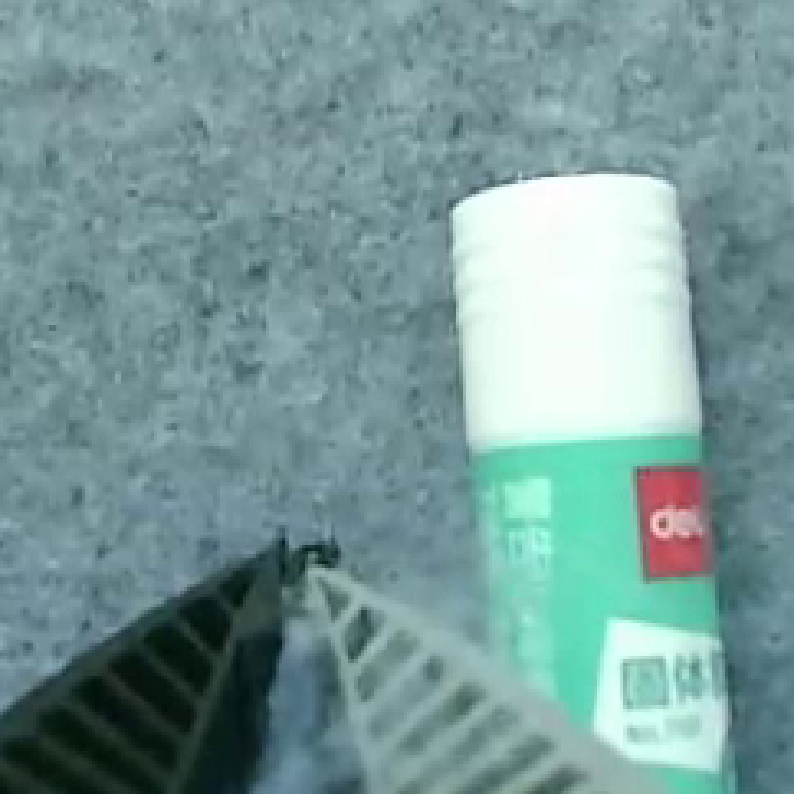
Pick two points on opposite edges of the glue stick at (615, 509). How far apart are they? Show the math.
Real size ≈ 1.9 cm
Endpoints: (476, 523), (708, 501)
Size in pixels = √((708 − 476)² + (523 − 501)²) = 233 px
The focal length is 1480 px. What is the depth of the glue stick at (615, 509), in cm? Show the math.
Distance from the camera = focal length × real size / size in pixels = 1480 × 1.9 / 233 = 12.1 cm
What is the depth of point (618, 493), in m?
0.116
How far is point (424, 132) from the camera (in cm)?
14.1
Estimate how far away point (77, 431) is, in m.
0.143
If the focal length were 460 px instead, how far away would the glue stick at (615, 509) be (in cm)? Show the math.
Distance from the camera = focal length × real size / size in pixels = 460 × 1.9 / 233 = 3.8 cm
